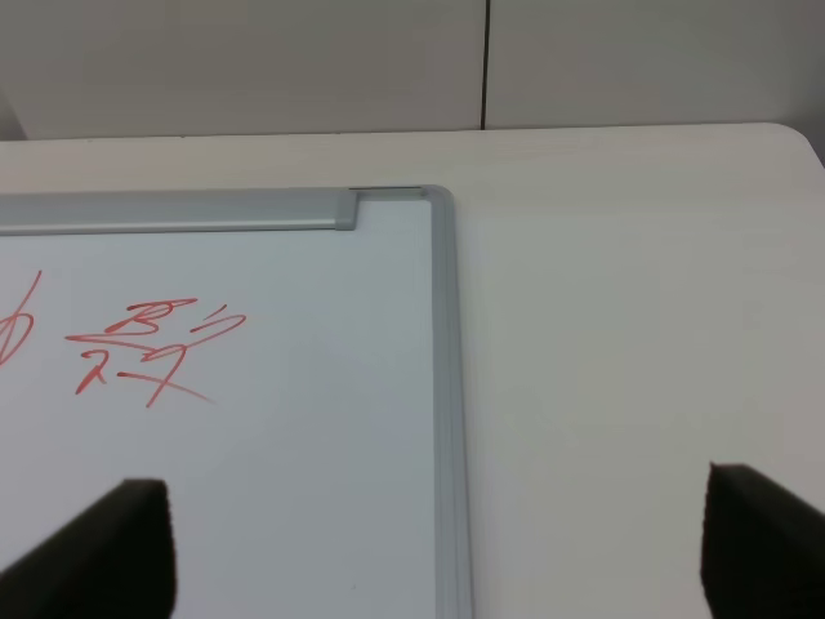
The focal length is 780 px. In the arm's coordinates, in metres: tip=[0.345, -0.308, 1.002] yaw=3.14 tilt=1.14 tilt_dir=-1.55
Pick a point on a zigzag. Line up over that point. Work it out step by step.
Zigzag: at (148, 350)
Going straight down, the gripper lands: below the picture
Error right in the picture ~ -0.172 m
Error up in the picture ~ 0.268 m
Picture right, in the arm's axes = (cos(yaw), sin(yaw)) = (cos(3.14), sin(3.14)) = (-1.000, 0.002)
Picture up, in the arm's axes = (-sin(yaw), cos(yaw)) = (-0.002, -1.000)
Move = error right * picture right + error up * picture up = -0.172 * (-1.000, 0.002) + 0.268 * (-0.002, -1.000) = (0.171, -0.268) m
New position = tip + move = (0.345, -0.308) + (0.171, -0.268) = (0.516, -0.576) m
Length of the move = sqrt(0.171**2 + (-0.268)**2) = 0.318 m
Lined up to begin with (within 0.02 m)? 0.318 >= 0.02, so no
